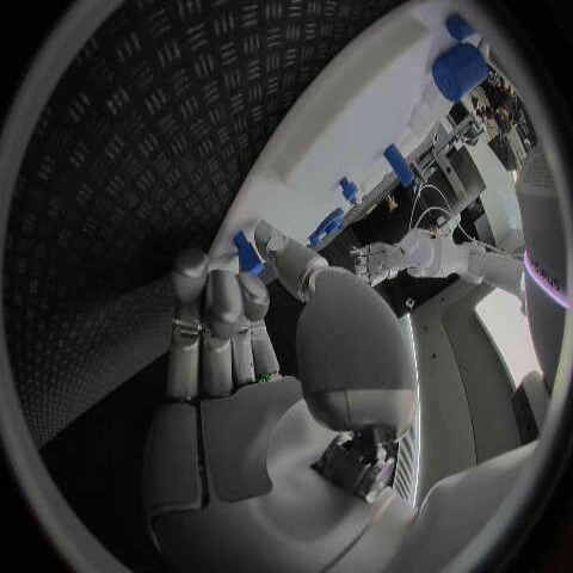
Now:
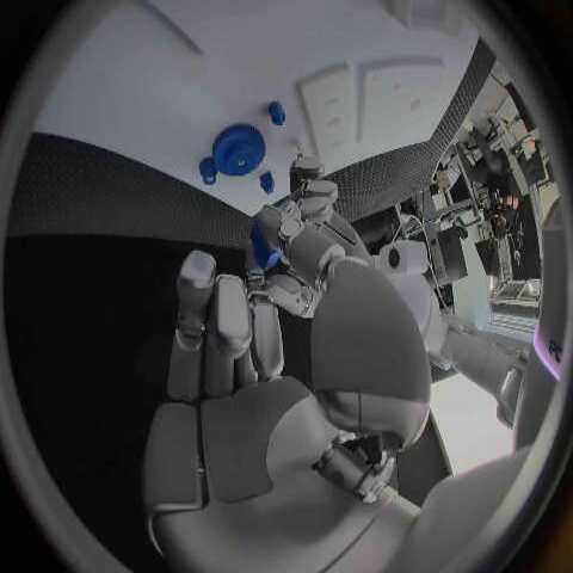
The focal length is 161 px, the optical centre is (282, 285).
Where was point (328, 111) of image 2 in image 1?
[374, 179]
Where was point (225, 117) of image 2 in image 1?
[328, 212]
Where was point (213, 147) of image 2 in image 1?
[319, 226]
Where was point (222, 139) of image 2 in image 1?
[327, 222]
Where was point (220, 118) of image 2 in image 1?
[326, 214]
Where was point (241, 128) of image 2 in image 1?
[335, 213]
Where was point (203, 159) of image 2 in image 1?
[311, 233]
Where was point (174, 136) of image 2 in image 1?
[304, 234]
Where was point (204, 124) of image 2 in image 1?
[319, 221]
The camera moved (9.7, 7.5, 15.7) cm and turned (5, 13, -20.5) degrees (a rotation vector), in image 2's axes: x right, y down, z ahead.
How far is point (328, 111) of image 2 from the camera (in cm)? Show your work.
Match in image 1: (374, 179)
Lens distortion: too large to triangulate
Depth ≈ 13.0 cm
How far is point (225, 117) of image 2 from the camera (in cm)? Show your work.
Match in image 1: (328, 212)
Lens distortion: too large to triangulate
Depth ≈ 11.5 cm
